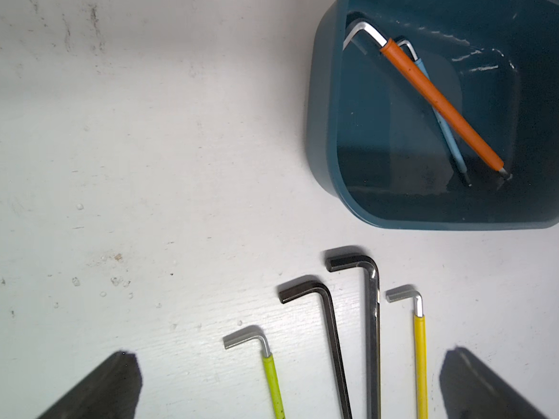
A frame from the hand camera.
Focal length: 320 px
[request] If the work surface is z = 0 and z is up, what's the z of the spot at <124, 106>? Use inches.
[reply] 0
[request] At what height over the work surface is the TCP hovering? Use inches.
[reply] 6
